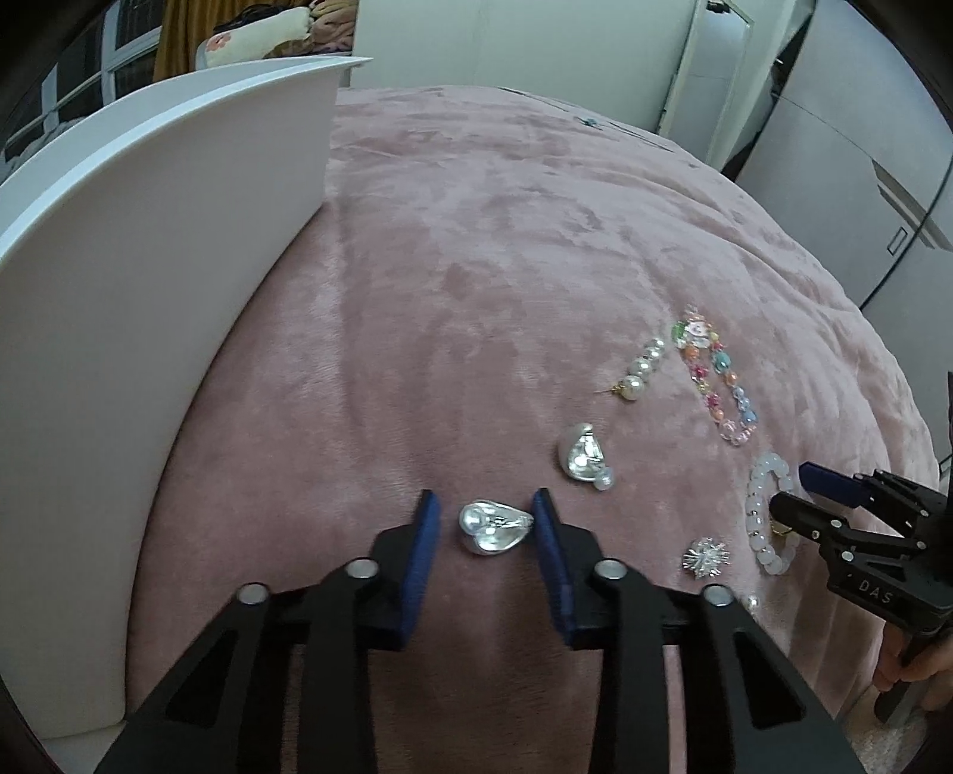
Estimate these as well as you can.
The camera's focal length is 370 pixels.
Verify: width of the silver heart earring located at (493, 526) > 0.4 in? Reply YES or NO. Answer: YES
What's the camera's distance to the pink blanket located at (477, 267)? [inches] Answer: 7 in
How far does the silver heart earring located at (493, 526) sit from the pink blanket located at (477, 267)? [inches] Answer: 5 in
